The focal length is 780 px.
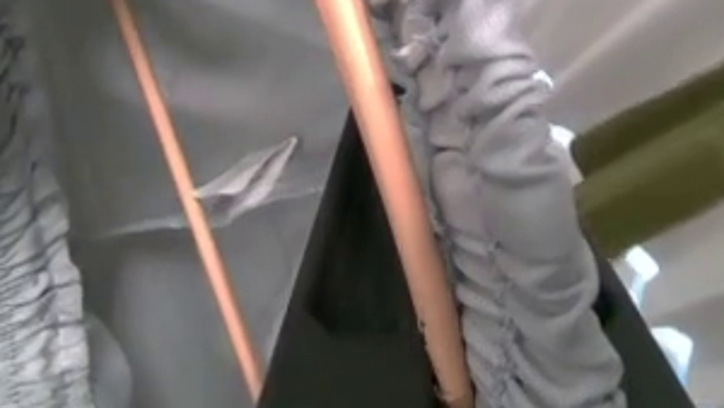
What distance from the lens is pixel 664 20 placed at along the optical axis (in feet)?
4.115

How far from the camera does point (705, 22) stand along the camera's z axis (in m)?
1.207

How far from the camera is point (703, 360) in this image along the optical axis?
1.376m

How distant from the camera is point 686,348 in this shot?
1.388m

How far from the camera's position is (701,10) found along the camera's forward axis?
1204 mm
